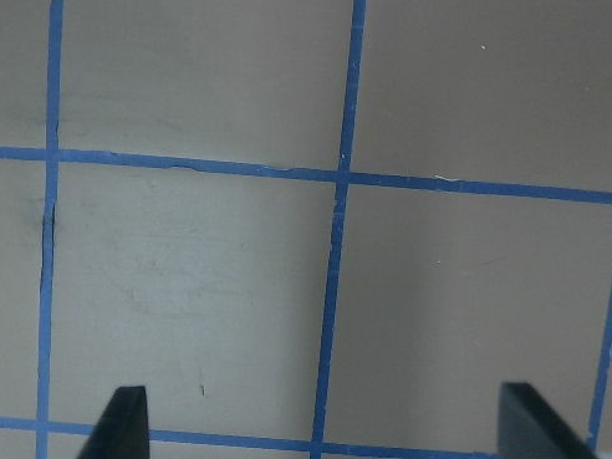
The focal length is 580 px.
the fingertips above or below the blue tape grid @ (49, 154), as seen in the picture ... below
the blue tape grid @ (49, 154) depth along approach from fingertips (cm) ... 32.2
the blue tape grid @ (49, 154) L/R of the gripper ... left
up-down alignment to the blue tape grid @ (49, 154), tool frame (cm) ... 5.4 up
